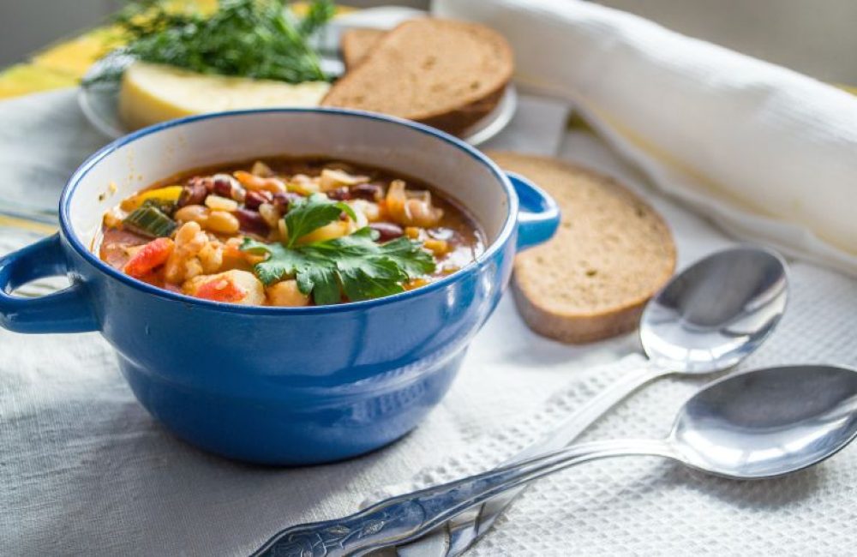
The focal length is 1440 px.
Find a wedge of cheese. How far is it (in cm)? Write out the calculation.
Pixel: (201, 94)
Edges: (119, 94), (326, 91)
Apparent span = √((326 - 119)² + (94 - 91)²) = 207 px
Real span ≈ 8.3 cm
Depth = focal length × real span / apparent span = 1440 × 8.3 / 207 = 57.7 cm
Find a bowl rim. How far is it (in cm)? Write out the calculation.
Pixel: (285, 309)
Edges: (59, 217), (515, 217)
Apparent span = 515 - 59 = 456 px
Real span ≈ 12.5 cm
Depth = focal length × real span / apparent span = 1440 × 12.5 / 456 = 39.5 cm
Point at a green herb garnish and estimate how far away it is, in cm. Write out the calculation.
Pixel: (338, 257)
Edges: (242, 245), (433, 271)
Apparent span = √((433 - 242)² + (271 - 245)²) = 193 px
Real span ≈ 5.3 cm
Depth = focal length × real span / apparent span = 1440 × 5.3 / 193 = 39.5 cm
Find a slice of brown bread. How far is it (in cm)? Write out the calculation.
Pixel: (590, 254)
Edges: (572, 165), (603, 337)
Apparent span = √((603 - 572)² + (337 - 165)²) = 175 px
Real span ≈ 6.3 cm
Depth = focal length × real span / apparent span = 1440 × 6.3 / 175 = 51.8 cm
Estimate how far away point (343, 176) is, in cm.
45.2
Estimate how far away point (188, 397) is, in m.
0.39
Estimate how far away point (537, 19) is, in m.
0.64
